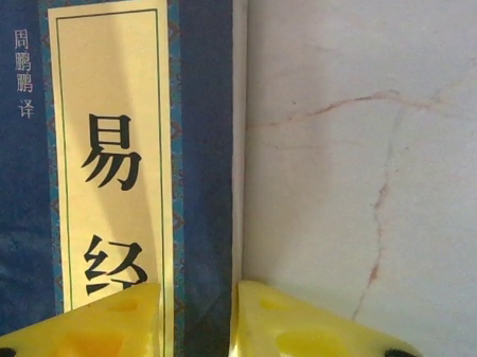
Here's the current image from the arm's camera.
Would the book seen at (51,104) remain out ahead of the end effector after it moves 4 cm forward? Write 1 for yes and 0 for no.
0

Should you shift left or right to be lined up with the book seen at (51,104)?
Left, judging by the image.

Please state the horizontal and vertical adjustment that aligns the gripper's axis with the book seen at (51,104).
Move 3.5 cm left and 3.9 cm up.

